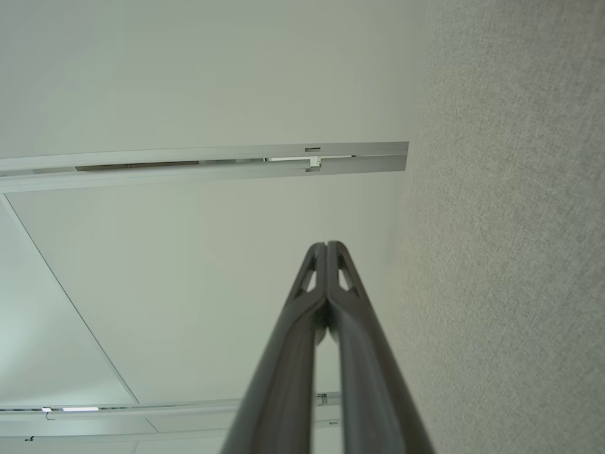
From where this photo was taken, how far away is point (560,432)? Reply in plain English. From the lens, point (560,432) is about 15.6cm away.
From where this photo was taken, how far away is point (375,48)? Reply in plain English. From the lens, point (375,48) is about 59.7cm away.
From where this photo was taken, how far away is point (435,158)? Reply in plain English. From the lens, point (435,158) is about 29.6cm away.
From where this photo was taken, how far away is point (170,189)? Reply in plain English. From the lens, point (170,189) is about 75.8cm away.
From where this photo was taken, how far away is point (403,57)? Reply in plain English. From the lens, point (403,57) is about 60.4cm away.
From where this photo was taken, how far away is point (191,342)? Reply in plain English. From the lens, point (191,342) is about 105.2cm away.
